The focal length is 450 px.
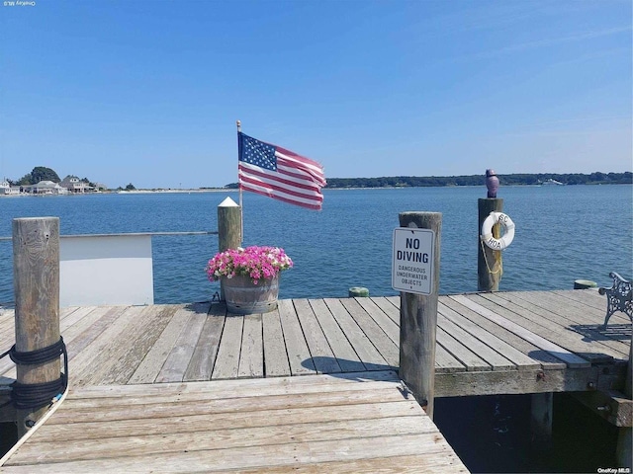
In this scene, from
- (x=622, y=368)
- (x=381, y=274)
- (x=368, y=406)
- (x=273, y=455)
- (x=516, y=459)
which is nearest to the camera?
(x=273, y=455)

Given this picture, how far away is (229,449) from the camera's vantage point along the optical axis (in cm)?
263

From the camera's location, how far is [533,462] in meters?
4.98

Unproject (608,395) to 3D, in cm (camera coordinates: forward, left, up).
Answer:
(381, -247, -134)

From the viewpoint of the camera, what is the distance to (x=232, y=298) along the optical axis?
5363mm

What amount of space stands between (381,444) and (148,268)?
4245 mm

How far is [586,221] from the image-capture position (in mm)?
36062

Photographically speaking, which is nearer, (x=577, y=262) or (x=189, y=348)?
(x=189, y=348)

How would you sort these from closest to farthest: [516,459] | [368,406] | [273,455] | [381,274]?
1. [273,455]
2. [368,406]
3. [516,459]
4. [381,274]

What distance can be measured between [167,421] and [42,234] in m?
1.52

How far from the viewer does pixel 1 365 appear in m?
3.88

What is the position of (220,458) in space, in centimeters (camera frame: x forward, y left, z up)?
(255, 54, -125)

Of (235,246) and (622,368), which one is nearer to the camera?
(622,368)

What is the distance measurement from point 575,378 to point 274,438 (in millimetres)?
2704

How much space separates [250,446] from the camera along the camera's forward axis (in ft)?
8.73

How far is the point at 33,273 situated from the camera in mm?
3072

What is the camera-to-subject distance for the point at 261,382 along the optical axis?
11.5 feet

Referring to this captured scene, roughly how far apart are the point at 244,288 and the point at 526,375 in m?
3.04

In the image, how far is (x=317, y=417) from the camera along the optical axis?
298 cm

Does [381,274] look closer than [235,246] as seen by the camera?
No

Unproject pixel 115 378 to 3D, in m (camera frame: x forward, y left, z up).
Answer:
(3.60, 1.60, -1.13)

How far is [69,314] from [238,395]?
131 inches

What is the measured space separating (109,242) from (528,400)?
5.92 meters
